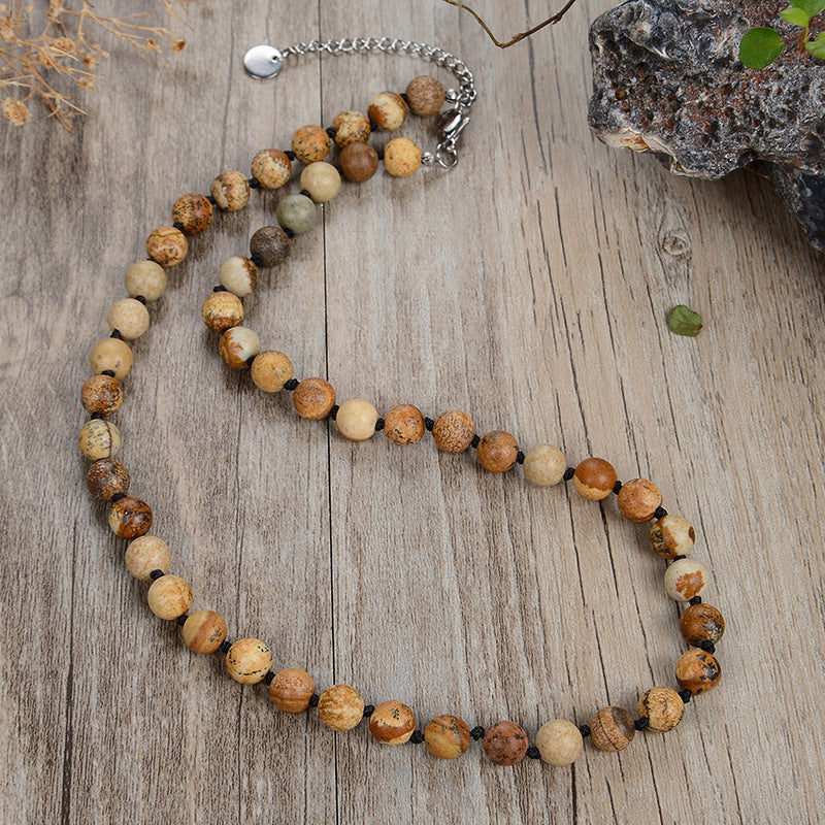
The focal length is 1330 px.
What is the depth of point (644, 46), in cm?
24.8
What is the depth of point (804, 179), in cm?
25.7
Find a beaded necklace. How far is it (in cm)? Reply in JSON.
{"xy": [363, 425], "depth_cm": 25.8}
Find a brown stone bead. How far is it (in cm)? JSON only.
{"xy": [504, 743], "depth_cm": 23.2}
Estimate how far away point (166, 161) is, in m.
0.289
